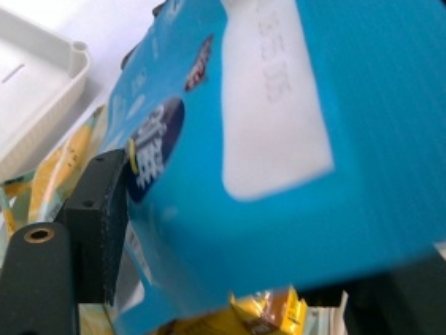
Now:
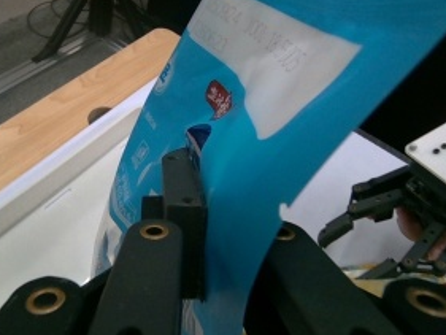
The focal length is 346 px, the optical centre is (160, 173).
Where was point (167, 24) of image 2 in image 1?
out of view
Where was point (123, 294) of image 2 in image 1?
on the gripper
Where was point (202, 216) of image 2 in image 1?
on the gripper
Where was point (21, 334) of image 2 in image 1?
on the gripper
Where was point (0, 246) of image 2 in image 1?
out of view
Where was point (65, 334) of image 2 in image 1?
on the gripper
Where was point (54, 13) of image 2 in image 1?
out of view
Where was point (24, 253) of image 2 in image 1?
out of view
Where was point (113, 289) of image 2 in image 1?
on the gripper
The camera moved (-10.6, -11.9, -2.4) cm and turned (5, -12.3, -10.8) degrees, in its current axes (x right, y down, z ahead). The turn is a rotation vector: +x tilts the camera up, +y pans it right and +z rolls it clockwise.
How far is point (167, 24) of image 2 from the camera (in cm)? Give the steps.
Same point in image 1: out of view, so can't triangulate
Depth by eye ≈ 146.2 cm
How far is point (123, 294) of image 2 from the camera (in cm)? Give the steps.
Same point in image 1: it moves with the camera, so can't triangulate
Depth by eye ≈ 5.7 cm
